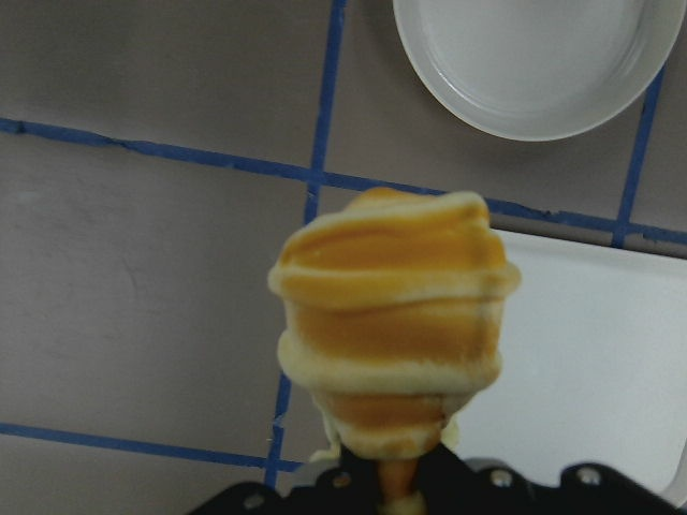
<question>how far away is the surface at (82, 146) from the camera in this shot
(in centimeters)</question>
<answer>roughly 36.0 centimeters</answer>
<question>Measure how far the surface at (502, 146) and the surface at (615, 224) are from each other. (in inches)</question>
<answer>roughly 4.3 inches</answer>
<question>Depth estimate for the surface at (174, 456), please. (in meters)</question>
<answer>roughly 0.410 meters</answer>
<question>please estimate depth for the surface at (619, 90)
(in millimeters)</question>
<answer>roughly 352 millimeters</answer>
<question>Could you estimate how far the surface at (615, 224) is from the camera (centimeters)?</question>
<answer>roughly 38.4 centimeters</answer>
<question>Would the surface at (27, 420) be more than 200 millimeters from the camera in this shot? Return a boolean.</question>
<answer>true</answer>
